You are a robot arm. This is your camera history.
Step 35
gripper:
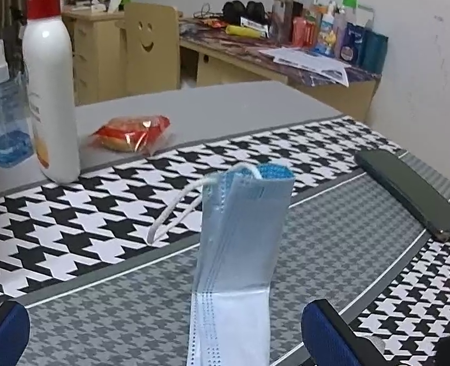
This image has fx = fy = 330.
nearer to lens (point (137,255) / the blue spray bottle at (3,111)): Point (137,255)
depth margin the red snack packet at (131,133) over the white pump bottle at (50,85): 10.3 centimetres
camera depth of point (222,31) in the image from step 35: 112.6 centimetres
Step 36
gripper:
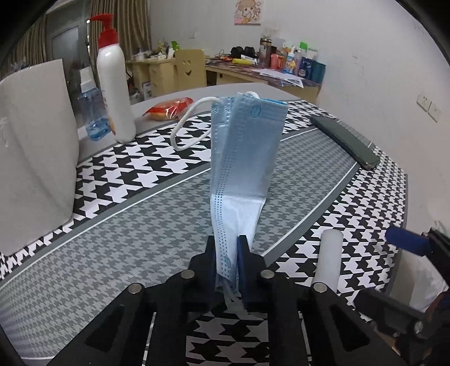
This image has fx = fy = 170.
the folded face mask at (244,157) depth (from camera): 10.8 centimetres
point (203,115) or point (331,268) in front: Point (331,268)
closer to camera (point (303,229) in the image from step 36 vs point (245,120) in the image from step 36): Point (245,120) in the image from step 36
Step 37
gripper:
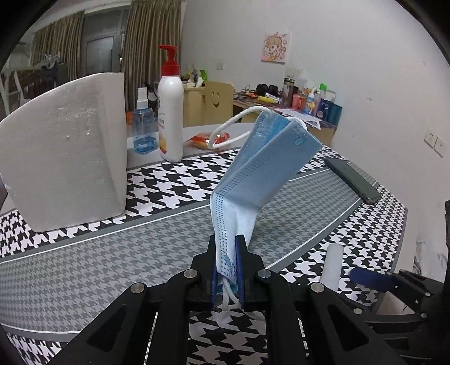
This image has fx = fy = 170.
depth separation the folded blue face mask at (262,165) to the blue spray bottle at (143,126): 16.1 centimetres
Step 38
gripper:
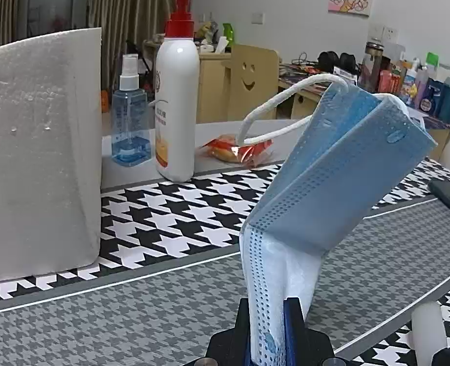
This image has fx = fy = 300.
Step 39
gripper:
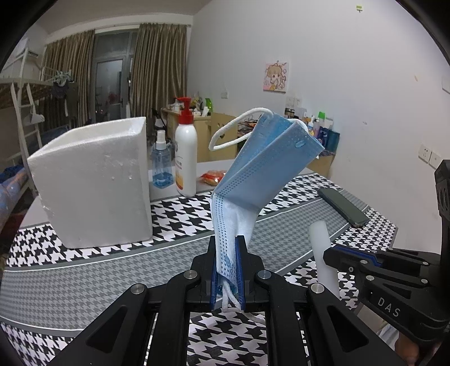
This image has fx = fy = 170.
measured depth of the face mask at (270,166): 11.4 centimetres
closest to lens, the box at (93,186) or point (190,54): The box at (93,186)
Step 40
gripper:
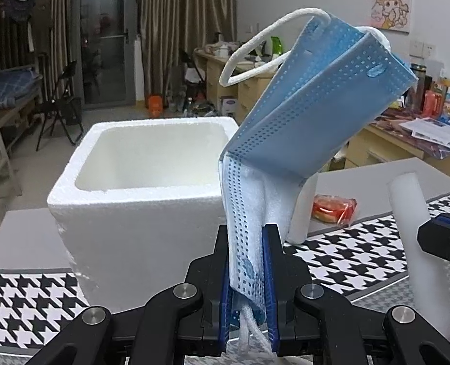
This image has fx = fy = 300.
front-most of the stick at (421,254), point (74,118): The stick at (421,254)
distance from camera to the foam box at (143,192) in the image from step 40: 21.0 centimetres
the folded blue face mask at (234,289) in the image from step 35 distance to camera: 19.6 centimetres
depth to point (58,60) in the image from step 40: 298.2 centimetres
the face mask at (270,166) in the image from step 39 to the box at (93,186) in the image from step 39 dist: 19.6 centimetres
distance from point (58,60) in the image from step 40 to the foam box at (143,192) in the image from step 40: 369.4 centimetres
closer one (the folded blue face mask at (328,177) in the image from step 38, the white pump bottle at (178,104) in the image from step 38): The folded blue face mask
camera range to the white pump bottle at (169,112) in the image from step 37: 22.8 centimetres
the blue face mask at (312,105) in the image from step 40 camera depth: 11.3 centimetres
